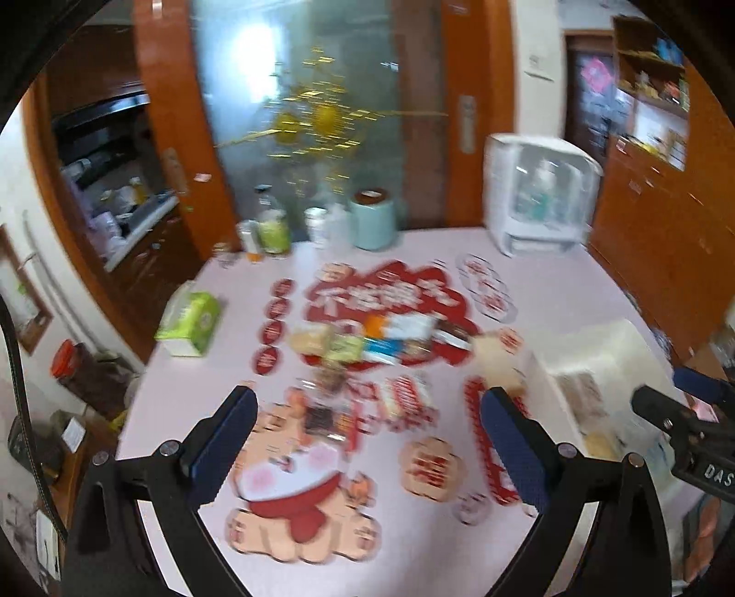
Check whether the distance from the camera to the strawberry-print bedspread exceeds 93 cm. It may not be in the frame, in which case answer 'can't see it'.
can't see it

Is there a green tissue box in this image?
Yes.

Please compute the straight-line distance between the spot at [327, 429] and the teal canister at [375, 221]. No need to be exact. It may not be in the frame, in which case answer 'can't see it'.
Approx. 47 cm.

For the log: distance between the spot at [372, 480] and the spot at [506, 154]? No need to be exact.
Approx. 64 cm.

